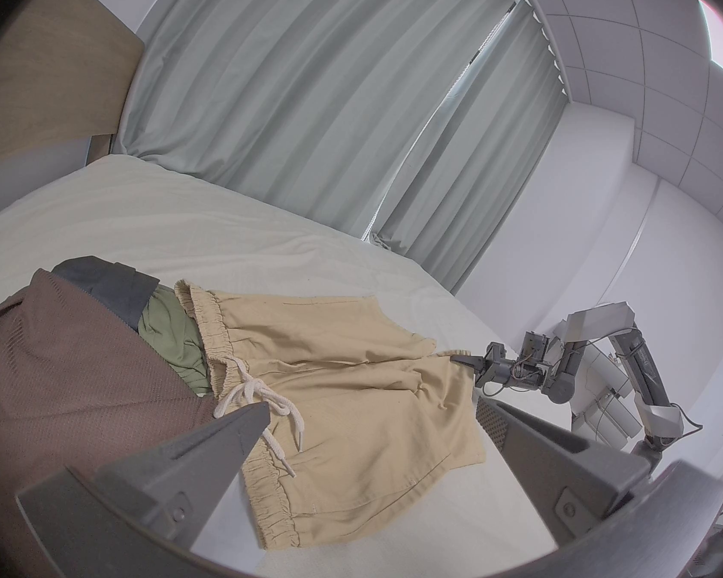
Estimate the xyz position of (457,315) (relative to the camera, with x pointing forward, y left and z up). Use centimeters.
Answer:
(102.6, -46.8, -12.8)

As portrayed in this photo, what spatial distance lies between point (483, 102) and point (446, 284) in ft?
5.269

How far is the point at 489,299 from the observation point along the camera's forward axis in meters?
2.074

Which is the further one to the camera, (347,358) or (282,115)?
(282,115)

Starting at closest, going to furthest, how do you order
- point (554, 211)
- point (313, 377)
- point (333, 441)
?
point (333, 441) → point (313, 377) → point (554, 211)

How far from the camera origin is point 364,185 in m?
1.228

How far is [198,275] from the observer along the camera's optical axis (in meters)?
0.335

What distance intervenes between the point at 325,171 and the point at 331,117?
27.5 cm

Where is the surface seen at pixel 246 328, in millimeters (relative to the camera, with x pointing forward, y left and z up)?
(237, 131, -44)

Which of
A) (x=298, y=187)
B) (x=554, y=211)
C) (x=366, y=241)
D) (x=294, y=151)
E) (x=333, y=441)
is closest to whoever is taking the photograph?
(x=333, y=441)

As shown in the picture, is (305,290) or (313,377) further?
(305,290)

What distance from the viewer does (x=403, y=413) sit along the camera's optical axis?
300 mm

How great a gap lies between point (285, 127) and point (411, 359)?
43.23 inches

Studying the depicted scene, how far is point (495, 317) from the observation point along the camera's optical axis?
2039 millimetres

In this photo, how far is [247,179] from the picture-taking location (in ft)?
3.067

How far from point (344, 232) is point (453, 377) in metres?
1.129

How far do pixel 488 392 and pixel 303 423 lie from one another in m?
0.492

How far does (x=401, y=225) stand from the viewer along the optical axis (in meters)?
1.499

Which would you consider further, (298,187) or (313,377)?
(298,187)

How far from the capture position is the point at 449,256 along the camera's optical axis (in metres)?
1.909

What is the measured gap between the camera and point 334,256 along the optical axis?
81.3cm

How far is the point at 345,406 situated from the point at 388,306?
1.370 feet

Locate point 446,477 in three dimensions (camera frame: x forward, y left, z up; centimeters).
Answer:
(24.1, -11.7, -26.5)
